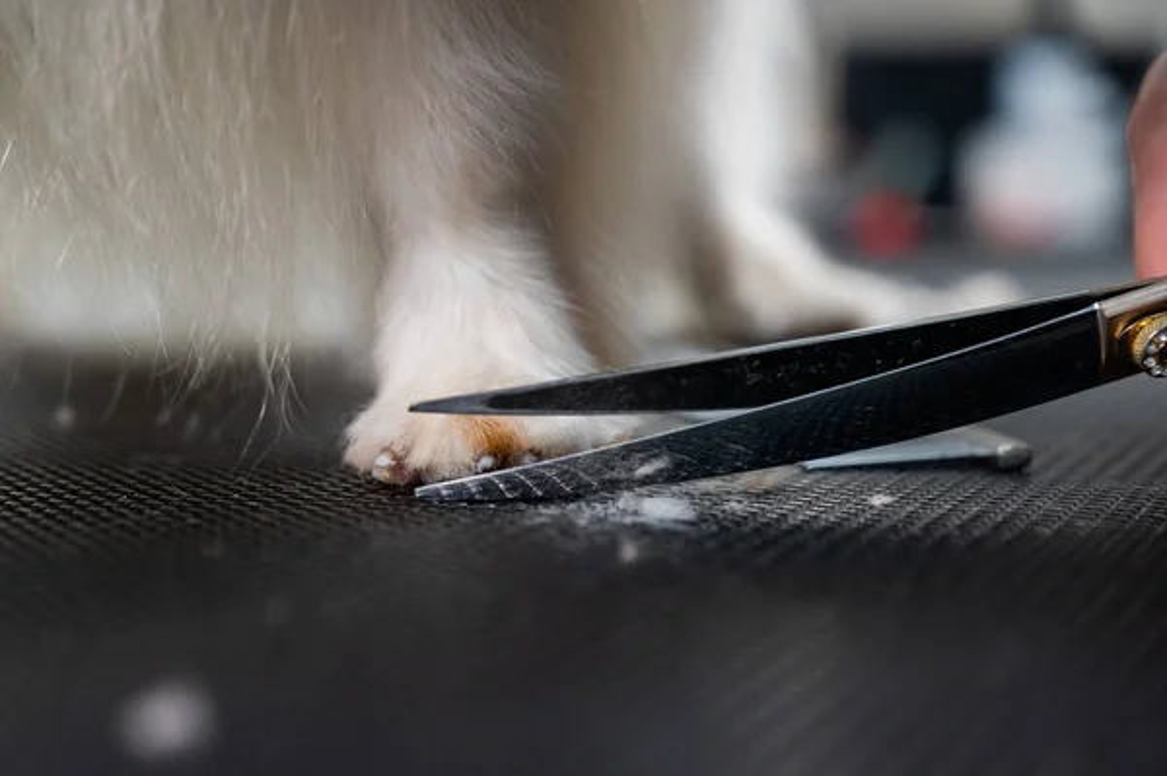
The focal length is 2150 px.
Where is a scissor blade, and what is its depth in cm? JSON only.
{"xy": [767, 370], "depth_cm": 25.8}
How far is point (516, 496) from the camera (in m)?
0.262
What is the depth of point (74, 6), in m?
0.281
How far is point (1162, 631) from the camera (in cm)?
21.8
